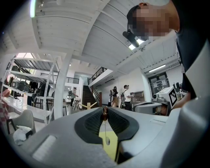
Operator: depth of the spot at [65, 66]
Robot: 54.4 in
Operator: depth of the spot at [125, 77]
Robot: 148.3 in
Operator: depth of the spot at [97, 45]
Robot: 64.5 in
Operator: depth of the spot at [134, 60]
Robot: 94.5 in
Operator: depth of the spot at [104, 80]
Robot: 206.5 in
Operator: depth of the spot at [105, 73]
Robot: 154.0 in
